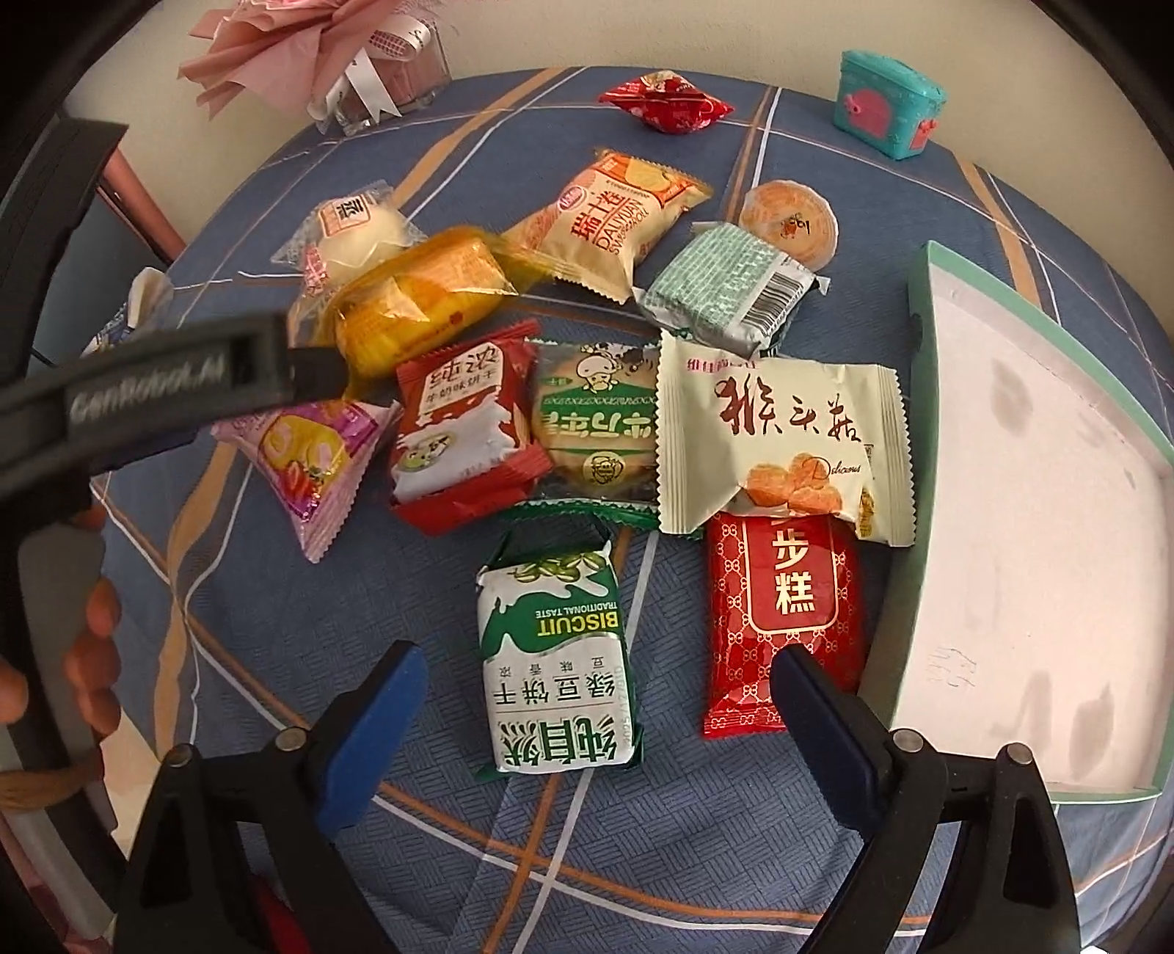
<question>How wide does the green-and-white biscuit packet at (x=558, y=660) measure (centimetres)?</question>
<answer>That'd be about 4.0 cm.</answer>
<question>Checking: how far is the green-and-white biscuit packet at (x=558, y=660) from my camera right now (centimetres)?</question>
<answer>The depth is 11.6 cm.</answer>
